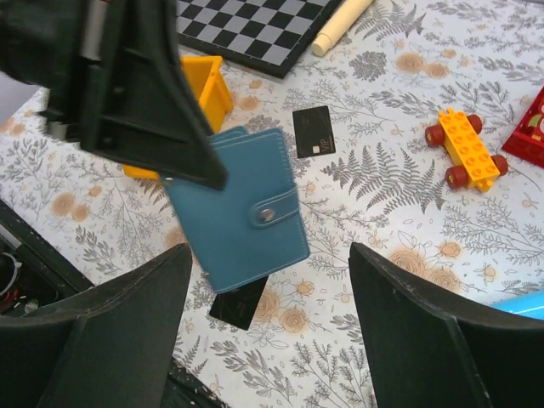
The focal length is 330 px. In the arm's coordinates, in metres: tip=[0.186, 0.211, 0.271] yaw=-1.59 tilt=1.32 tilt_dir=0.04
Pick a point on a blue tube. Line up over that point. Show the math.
Blue tube: pixel (528, 305)
Where the gripper would land: (318, 321)
Offset right in the picture ≈ 0.203 m
Offset up in the picture ≈ 0.007 m
Picture right, in the arm's axes = (cos(yaw), sin(yaw)) = (cos(-1.59), sin(-1.59)) = (-0.019, -1.000)
Picture up, in the arm's axes = (-sin(yaw), cos(yaw)) = (1.000, -0.019)
Move = offset right · picture right + offset up · picture up = 0.203 · (-0.019, -1.000) + 0.007 · (1.000, -0.019) = (0.003, -0.203) m
New position = tip + move = (0.186, 0.211) + (0.003, -0.203) = (0.189, 0.008) m
Distance to move = √(0.003² + (-0.203)²) = 0.203 m
Lined up to begin with (within 0.02 m)? 0.203 ≥ 0.02, so no
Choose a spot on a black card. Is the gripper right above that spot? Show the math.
Black card: pixel (314, 138)
Where the gripper would land: (318, 321)
Offset right in the picture ≈ 0.008 m
Offset up in the picture ≈ 0.249 m
Picture right, in the arm's axes = (cos(yaw), sin(yaw)) = (cos(-1.59), sin(-1.59)) = (-0.019, -1.000)
Picture up, in the arm's axes = (-sin(yaw), cos(yaw)) = (1.000, -0.019)
Move = offset right · picture right + offset up · picture up = 0.008 · (-0.019, -1.000) + 0.249 · (1.000, -0.019) = (0.249, -0.013) m
New position = tip + move = (0.186, 0.211) + (0.249, -0.013) = (0.435, 0.198) m
Distance to move = √(0.249² + (-0.013)²) = 0.249 m
Lined up (within 0.02 m)? 0.249 ≥ 0.02, so no
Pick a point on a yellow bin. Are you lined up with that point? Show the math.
Yellow bin: pixel (201, 70)
Where the gripper would land: (318, 321)
Offset right in the picture ≈ -0.147 m
Offset up in the picture ≈ 0.345 m
Picture right, in the arm's axes = (cos(yaw), sin(yaw)) = (cos(-1.59), sin(-1.59)) = (-0.019, -1.000)
Picture up, in the arm's axes = (-sin(yaw), cos(yaw)) = (1.000, -0.019)
Move = offset right · picture right + offset up · picture up = -0.147 · (-0.019, -1.000) + 0.345 · (1.000, -0.019) = (0.348, 0.140) m
New position = tip + move = (0.186, 0.211) + (0.348, 0.140) = (0.534, 0.351) m
Distance to move = √(0.348² + 0.140²) = 0.375 m
Lined up (within 0.02 m)? 0.375 ≥ 0.02, so no
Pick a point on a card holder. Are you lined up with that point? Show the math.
Card holder: pixel (244, 231)
Where the gripper would land: (318, 321)
Offset right in the picture ≈ -0.033 m
Offset up in the picture ≈ 0.037 m
Picture right, in the arm's axes = (cos(yaw), sin(yaw)) = (cos(-1.59), sin(-1.59)) = (-0.019, -1.000)
Picture up, in the arm's axes = (-sin(yaw), cos(yaw)) = (1.000, -0.019)
Move = offset right · picture right + offset up · picture up = -0.033 · (-0.019, -1.000) + 0.037 · (1.000, -0.019) = (0.038, 0.032) m
New position = tip + move = (0.186, 0.211) + (0.038, 0.032) = (0.224, 0.243) m
Distance to move = √(0.038² + 0.032²) = 0.050 m
Lined up (within 0.02 m)? 0.050 ≥ 0.02, so no
